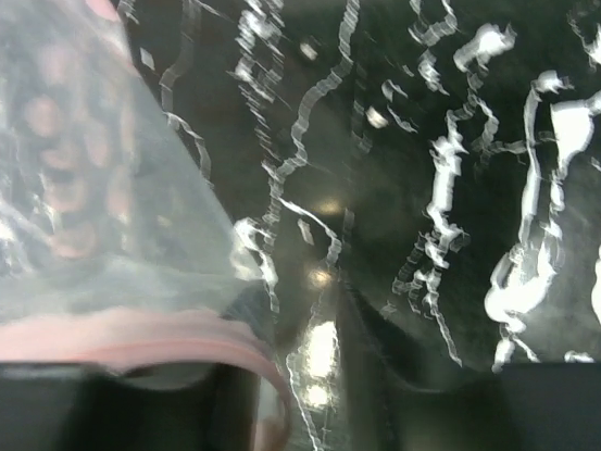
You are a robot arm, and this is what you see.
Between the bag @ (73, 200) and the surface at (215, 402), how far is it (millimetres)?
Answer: 264
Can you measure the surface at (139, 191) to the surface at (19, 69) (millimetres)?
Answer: 137
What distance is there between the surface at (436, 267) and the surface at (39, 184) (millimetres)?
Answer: 266
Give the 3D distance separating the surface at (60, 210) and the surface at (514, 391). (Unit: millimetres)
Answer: 313
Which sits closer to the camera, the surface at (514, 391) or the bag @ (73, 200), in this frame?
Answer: surface at (514, 391)
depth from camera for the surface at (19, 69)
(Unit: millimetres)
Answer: 296
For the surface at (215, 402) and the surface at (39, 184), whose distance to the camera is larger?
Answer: surface at (39, 184)
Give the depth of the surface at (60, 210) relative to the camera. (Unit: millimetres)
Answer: 287
